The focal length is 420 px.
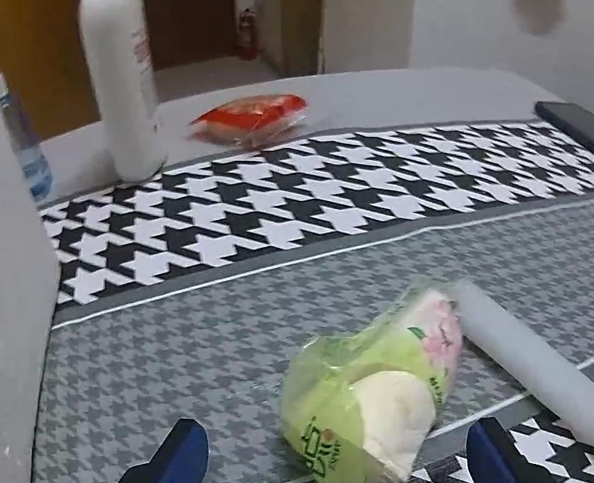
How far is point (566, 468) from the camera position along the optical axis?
0.112 m

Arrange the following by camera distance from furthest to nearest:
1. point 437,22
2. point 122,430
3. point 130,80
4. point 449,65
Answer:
point 449,65
point 437,22
point 130,80
point 122,430

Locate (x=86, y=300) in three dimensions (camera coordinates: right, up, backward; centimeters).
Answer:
(-10.9, -2.6, -19.6)

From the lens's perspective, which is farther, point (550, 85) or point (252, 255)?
point (550, 85)

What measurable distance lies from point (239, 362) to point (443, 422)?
0.273 feet

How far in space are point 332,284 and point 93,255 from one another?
13.9 cm

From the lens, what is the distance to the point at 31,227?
0.586 feet

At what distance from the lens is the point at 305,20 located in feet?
8.041

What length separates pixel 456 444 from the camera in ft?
0.417

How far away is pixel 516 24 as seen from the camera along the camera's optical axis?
3.926ft

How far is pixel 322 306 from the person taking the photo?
0.599 ft

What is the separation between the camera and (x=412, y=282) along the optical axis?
19.1 cm

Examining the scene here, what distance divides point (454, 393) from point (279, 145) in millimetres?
219

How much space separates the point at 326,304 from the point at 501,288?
8.6 centimetres

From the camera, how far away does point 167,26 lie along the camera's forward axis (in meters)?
3.199

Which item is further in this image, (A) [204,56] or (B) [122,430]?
(A) [204,56]

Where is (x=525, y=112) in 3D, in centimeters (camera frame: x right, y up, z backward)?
(23.0, 14.4, -37.5)

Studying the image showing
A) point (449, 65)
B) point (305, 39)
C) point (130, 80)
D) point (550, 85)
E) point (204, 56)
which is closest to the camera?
point (130, 80)

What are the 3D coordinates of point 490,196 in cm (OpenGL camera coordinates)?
(12.2, 3.2, -24.7)

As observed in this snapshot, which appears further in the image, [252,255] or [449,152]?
[449,152]

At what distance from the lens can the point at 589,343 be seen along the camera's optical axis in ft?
0.509

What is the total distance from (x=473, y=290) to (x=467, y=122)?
0.230 m

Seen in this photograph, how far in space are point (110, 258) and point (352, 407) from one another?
177 mm
